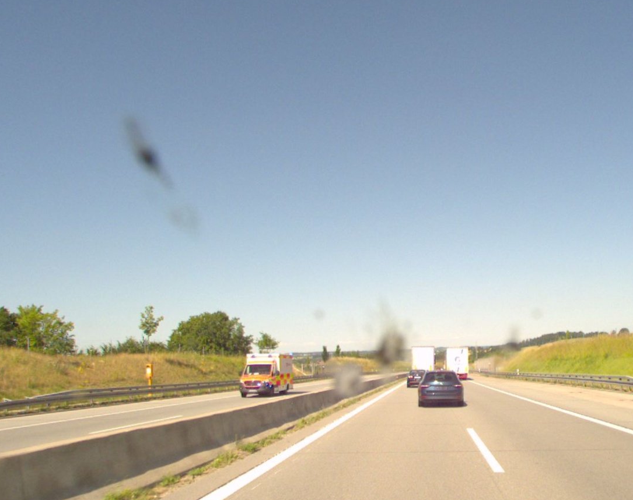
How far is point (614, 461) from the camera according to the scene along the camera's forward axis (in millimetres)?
7740

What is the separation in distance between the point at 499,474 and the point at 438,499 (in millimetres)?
1765

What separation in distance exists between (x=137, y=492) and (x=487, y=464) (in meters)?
4.90

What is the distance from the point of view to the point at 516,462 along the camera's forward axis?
8.17 m

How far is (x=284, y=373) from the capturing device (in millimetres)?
39258

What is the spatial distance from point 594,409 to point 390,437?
9.59 metres

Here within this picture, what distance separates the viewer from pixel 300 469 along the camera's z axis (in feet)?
27.2

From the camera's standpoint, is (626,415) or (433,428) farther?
(626,415)

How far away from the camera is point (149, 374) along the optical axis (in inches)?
1559

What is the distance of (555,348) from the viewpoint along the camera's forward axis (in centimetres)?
6325

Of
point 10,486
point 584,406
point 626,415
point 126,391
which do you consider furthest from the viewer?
point 126,391

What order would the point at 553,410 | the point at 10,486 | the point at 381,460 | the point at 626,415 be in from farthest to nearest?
the point at 553,410
the point at 626,415
the point at 381,460
the point at 10,486

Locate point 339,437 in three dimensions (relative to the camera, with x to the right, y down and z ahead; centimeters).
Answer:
(55, 413, 1229)

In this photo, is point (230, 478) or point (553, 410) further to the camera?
point (553, 410)

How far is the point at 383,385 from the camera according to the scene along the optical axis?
44448mm

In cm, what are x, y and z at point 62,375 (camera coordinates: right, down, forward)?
(-1513, 782, 3713)

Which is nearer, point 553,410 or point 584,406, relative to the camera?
point 553,410

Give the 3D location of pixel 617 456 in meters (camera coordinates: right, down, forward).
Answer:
(4.88, 3.24, 8.07)

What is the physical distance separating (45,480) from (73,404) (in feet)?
94.6

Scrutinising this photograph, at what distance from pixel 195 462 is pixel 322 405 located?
36.1 ft

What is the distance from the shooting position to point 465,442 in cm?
1064

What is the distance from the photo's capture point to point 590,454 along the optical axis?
28.1 feet

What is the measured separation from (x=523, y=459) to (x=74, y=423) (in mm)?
17144
